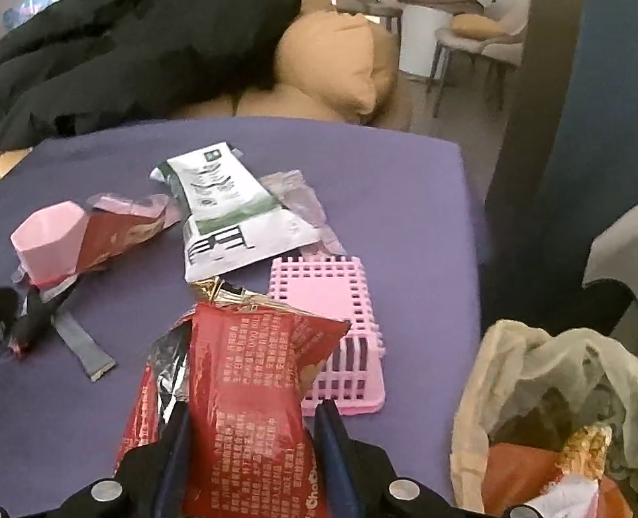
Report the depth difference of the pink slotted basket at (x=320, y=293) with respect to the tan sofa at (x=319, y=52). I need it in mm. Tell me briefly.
Something like -361 millimetres.
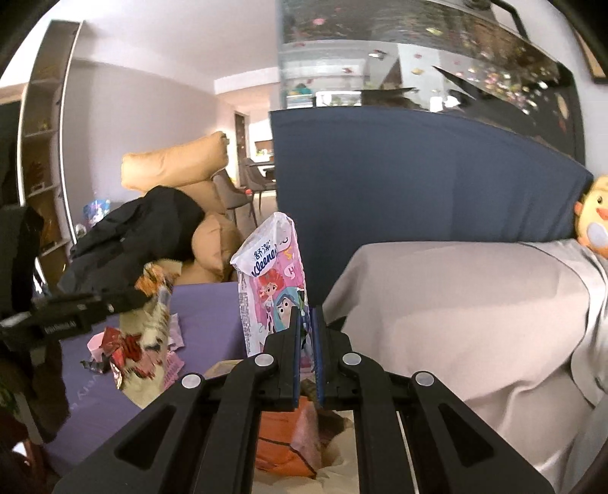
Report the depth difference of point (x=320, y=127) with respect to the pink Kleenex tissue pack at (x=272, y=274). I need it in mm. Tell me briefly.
Something like 244 millimetres.
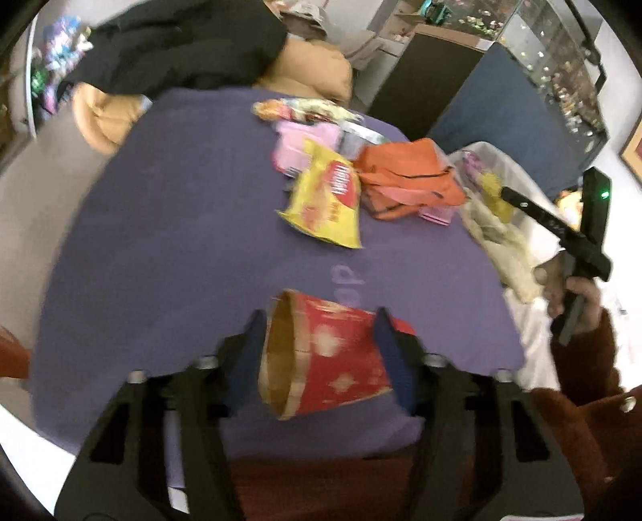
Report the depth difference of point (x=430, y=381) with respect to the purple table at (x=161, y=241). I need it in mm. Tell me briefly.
Something like -102 millimetres.
